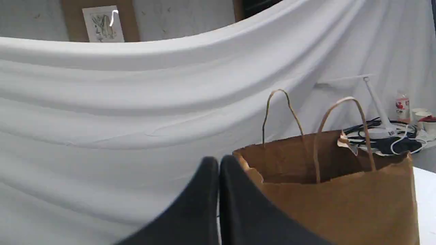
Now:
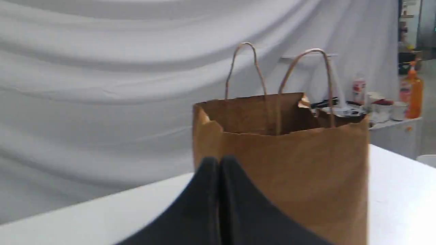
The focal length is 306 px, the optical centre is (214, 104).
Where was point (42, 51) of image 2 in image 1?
[90, 104]
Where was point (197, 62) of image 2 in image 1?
[232, 98]
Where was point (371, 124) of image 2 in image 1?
[420, 144]
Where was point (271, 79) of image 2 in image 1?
[308, 106]
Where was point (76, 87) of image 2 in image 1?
[122, 133]
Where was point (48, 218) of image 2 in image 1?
out of view
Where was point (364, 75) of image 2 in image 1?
[407, 90]
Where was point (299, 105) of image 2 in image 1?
[338, 144]
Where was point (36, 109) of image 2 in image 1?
[87, 157]
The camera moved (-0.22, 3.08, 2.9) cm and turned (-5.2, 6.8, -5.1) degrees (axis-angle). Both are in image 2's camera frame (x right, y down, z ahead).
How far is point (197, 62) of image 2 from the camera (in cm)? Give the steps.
Same point in image 1: (232, 98)
Lens distortion: small
Without the rotation = (232, 98) rotated by (5.2, -6.8, 5.1) degrees = (197, 70)
Shift in y = 70 − 62 = 8 px, too small to triangulate
Depth by eye ≈ 130.6 cm
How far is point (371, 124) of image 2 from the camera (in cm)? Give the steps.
Same point in image 1: (420, 144)
Lens distortion: small
Without the rotation = (420, 144) rotated by (5.2, -6.8, 5.1) degrees = (367, 129)
Shift in y = 129 − 124 = 5 px, too small to triangulate
Depth by eye ≈ 166.6 cm
